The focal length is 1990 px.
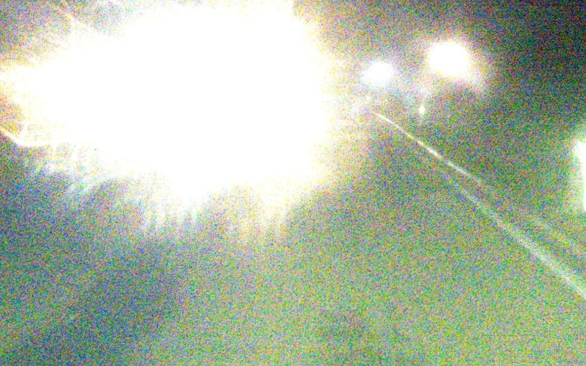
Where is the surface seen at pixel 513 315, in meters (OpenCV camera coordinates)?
(1.46, 0.88, 13.19)

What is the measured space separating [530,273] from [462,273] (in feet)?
2.35

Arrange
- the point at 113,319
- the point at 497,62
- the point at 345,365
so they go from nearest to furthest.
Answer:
the point at 345,365 < the point at 113,319 < the point at 497,62

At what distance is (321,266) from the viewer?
16.7 meters

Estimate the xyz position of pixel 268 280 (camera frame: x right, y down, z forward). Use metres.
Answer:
(-0.19, 0.76, 15.74)

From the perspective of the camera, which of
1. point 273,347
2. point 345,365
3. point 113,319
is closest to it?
point 345,365

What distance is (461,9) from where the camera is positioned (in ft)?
197

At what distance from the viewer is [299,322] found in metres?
12.7

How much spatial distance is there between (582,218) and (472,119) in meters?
38.9

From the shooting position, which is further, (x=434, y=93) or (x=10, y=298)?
(x=434, y=93)

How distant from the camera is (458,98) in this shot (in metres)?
60.1

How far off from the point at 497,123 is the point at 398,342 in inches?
1910

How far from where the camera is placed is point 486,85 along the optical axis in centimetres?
5998

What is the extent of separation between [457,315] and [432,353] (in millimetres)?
1638

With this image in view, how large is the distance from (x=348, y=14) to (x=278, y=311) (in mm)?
47227

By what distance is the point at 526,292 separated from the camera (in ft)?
47.8

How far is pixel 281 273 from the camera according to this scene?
52.1 feet

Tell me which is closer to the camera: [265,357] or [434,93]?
[265,357]

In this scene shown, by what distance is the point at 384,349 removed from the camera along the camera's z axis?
462 inches

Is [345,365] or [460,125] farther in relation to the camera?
[460,125]

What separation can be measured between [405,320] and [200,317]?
1.33m

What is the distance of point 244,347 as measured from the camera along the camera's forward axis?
11.7 metres

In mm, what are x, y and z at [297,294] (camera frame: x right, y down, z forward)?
(30, 808, 14528)
